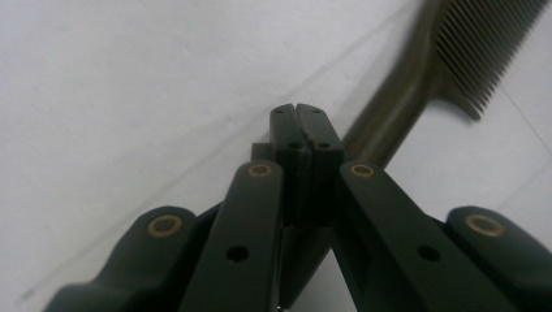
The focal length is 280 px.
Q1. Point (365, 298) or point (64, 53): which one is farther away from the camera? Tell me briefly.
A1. Point (64, 53), I'd say.

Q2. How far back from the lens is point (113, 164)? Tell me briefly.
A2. Roughly 10.1 centimeters from the viewpoint.

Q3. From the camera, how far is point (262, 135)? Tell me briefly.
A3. About 10.9 centimeters.

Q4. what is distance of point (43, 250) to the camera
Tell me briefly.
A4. It's about 9.7 centimeters away.

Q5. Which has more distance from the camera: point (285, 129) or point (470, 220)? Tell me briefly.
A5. Point (285, 129) is farther.

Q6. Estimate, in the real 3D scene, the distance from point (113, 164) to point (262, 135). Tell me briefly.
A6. ~5.5 centimeters

